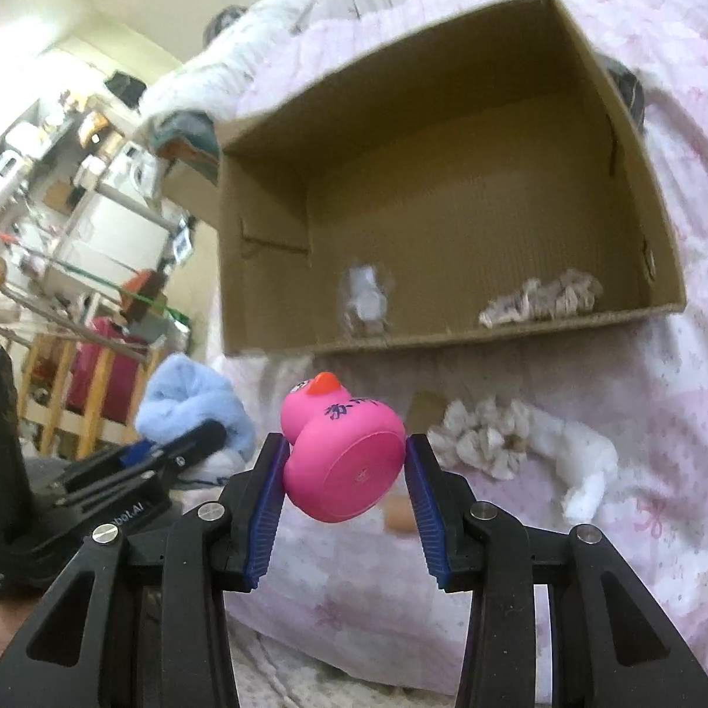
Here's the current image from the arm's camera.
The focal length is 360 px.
1. After rotating the picture a whole turn, is the plush located at column 193, row 410 on the right or left of the pink rubber duck located at column 339, row 457?
left
2. If the picture were gradually cropped from its right side, which of the pink rubber duck located at column 339, row 457 or the beige scrunchie located at column 544, row 299 would survive longer?
the pink rubber duck
